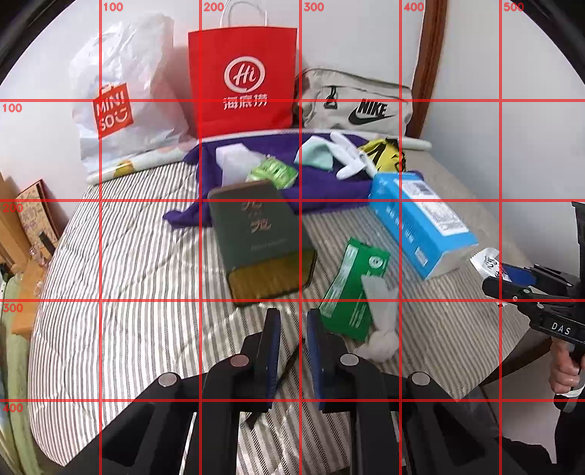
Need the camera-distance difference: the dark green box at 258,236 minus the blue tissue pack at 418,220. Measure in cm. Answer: -4.9 cm
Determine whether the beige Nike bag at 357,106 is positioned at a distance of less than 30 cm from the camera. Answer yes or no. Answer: no
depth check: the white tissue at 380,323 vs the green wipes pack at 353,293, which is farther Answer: the green wipes pack
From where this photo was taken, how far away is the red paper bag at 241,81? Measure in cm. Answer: 41.1 cm
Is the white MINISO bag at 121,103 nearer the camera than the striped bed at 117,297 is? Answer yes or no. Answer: no
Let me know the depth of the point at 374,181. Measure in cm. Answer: 31.9 cm
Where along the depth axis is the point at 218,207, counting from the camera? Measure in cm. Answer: 22.8 cm
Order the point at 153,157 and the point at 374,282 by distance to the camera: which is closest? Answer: the point at 374,282
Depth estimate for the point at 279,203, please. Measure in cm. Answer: 23.6 cm
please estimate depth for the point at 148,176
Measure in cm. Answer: 38.4 cm
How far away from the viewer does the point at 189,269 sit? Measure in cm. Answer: 24.7 cm
